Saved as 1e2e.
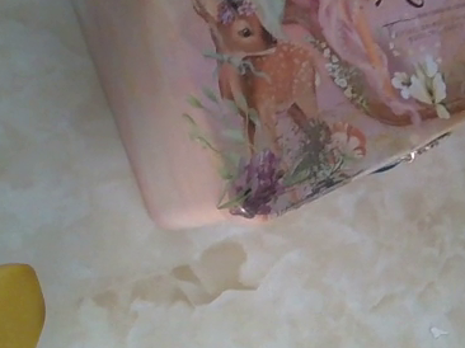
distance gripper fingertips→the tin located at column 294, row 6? 13.6 cm
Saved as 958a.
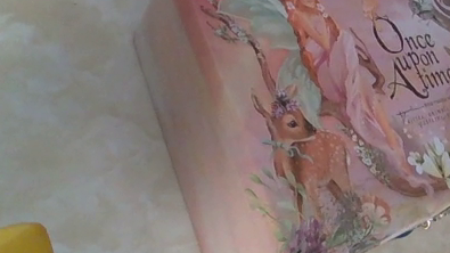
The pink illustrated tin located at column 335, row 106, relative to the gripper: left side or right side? Right
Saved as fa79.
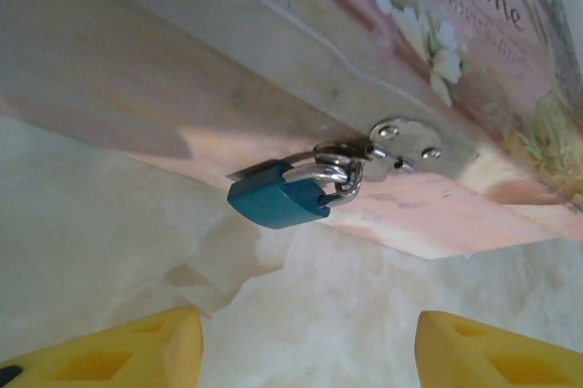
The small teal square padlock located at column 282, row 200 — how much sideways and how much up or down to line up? Left 0.8 cm, up 1.6 cm
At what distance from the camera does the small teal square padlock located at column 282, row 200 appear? 11.9 cm
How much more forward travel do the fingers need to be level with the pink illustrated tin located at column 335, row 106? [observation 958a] 14.0 cm
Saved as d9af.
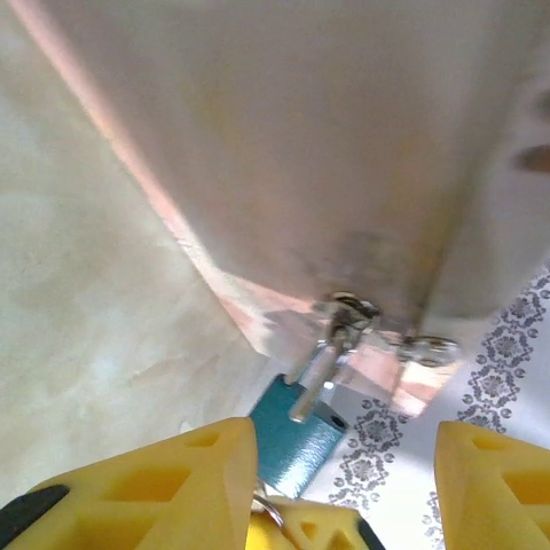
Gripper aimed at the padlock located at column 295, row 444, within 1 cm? Nope
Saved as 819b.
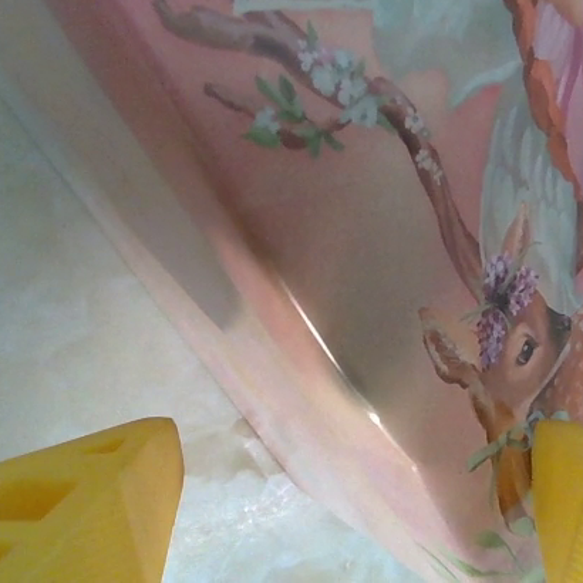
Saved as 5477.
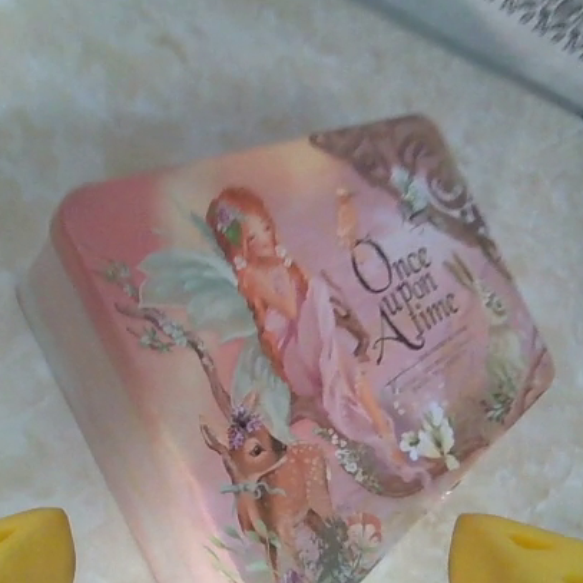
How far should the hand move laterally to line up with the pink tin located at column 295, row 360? Right 1.4 cm
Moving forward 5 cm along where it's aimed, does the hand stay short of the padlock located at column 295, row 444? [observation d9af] Nope
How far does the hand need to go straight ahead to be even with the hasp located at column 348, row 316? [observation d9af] 2.7 cm
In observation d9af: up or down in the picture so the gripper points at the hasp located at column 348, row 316 Up
